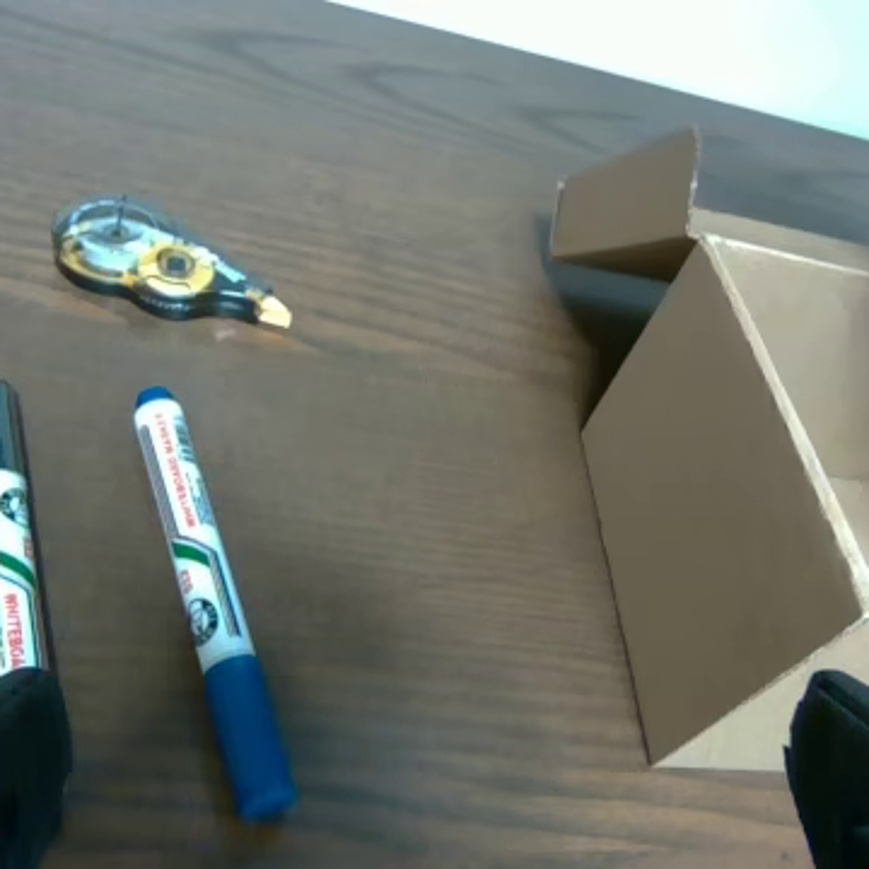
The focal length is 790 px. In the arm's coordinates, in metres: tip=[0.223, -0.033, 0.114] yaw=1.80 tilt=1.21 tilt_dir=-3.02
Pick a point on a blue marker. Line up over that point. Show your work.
Blue marker: pixel (211, 602)
Going straight down, the gripper lands: below the picture
Gap right in the picture ≈ -0.030 m
Gap up in the picture ≈ 0.073 m
Picture right, in the arm's axes = (cos(yaw), sin(yaw)) = (cos(1.80), sin(1.80)) = (-0.227, 0.974)
Picture up, in the arm's axes = (-sin(yaw), cos(yaw)) = (-0.974, -0.227)
Move = gap right · picture right + gap up · picture up = -0.030 · (-0.227, 0.974) + 0.073 · (-0.974, -0.227) = (-0.064, -0.046) m
Target = tip + move = (0.223, -0.033) + (-0.064, -0.046) = (0.159, -0.079) m
Length of the move = √((-0.064)² + (-0.046)²) = 0.079 m
Already lined up (within 0.02 m)? 0.079 ≥ 0.02, so no
